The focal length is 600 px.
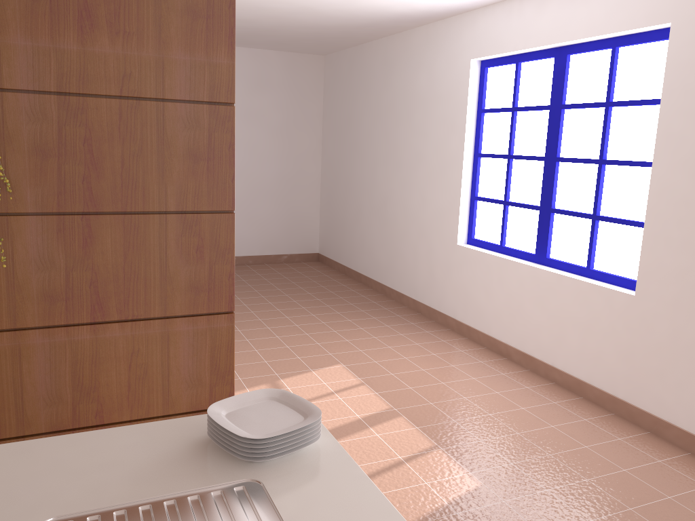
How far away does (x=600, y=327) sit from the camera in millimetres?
3563

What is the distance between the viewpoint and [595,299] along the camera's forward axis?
11.8 ft

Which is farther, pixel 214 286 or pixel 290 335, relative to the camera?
pixel 290 335

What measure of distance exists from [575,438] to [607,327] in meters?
0.73

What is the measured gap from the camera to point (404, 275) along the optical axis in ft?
18.6

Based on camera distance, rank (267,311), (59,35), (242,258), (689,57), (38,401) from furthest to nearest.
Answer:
(242,258), (267,311), (689,57), (38,401), (59,35)

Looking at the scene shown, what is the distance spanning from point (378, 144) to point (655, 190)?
3237mm

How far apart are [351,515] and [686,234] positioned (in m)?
2.64

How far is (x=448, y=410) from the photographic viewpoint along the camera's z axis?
3435 millimetres

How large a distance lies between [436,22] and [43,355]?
4108mm

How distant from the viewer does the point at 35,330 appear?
6.89ft

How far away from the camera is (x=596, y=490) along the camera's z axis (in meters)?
2.68

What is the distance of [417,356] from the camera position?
14.1 ft

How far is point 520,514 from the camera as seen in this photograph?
248 centimetres

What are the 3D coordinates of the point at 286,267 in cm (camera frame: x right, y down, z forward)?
(-72, 8, 716)

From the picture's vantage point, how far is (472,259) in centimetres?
469

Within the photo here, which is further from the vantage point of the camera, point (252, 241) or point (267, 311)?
point (252, 241)

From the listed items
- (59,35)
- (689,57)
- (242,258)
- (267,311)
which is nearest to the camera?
(59,35)

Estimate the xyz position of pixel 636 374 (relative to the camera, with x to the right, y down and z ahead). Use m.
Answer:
(1.61, 0.63, 3.34)

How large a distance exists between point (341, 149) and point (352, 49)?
1.08m

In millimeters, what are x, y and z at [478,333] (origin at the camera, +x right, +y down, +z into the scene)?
(1010, 561, 4631)

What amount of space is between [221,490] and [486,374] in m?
3.07

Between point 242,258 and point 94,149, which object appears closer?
point 94,149
